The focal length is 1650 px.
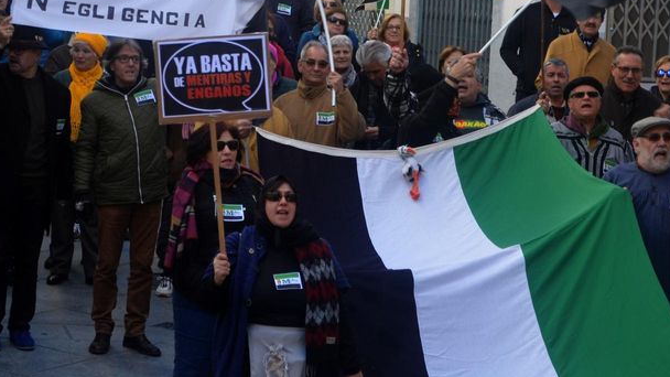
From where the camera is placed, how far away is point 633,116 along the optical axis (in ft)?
34.3

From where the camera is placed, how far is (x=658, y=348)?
7.82 m

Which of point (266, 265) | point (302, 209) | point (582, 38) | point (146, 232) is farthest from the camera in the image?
point (582, 38)

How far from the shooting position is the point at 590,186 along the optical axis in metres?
8.42

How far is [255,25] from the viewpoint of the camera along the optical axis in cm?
917

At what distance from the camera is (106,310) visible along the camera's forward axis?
9.97 meters

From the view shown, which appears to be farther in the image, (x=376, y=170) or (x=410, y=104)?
(x=410, y=104)

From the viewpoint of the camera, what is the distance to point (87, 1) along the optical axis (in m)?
8.55

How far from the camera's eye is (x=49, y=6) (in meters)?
8.52

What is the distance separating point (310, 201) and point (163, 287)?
366cm

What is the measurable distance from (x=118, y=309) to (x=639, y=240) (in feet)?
14.3

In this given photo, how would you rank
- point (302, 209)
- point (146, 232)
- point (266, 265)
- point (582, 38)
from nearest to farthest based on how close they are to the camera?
point (266, 265), point (302, 209), point (146, 232), point (582, 38)

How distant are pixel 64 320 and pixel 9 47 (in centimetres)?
200

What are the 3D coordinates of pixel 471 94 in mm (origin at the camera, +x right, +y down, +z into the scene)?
(873, -604, 10570)

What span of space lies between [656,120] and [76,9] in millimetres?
3043

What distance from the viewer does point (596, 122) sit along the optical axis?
9201mm

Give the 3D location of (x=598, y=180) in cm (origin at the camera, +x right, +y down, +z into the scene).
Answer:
(135, -4, 843)

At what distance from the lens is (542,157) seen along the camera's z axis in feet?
28.9

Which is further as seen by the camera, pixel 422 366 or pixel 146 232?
pixel 146 232

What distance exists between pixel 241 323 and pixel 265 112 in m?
1.16

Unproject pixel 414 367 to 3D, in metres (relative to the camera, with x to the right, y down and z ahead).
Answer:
(0.37, 0.82, 7.63)

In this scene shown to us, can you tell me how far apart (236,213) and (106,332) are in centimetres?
253
